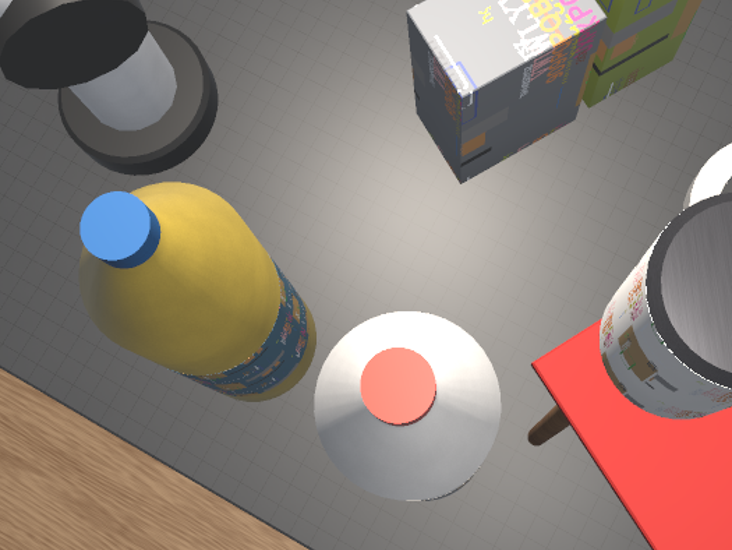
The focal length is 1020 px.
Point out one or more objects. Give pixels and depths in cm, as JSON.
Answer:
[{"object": "can", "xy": [727, 307], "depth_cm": 32.6}, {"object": "bottle", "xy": [407, 405], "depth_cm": 40.4}, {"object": "box", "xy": [504, 56], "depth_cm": 58.6}]

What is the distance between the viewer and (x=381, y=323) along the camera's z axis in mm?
481

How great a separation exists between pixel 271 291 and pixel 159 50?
246mm

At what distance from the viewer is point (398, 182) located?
750 mm

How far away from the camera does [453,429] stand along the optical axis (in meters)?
0.445

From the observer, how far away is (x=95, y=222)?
1.417 ft

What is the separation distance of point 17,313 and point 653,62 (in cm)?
49.6

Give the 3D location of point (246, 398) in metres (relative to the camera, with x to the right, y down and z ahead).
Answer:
(-0.081, 0.084, 0.701)

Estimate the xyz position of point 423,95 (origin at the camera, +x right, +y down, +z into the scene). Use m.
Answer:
(0.039, -0.122, 0.694)

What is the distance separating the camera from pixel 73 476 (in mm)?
1672

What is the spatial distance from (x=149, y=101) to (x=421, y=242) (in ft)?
0.707

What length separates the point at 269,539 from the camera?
1.624 m

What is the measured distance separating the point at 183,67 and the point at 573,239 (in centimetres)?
30.9

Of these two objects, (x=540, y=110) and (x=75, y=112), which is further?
(x=75, y=112)

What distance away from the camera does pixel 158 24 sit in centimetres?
75.6

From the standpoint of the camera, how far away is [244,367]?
1.925ft
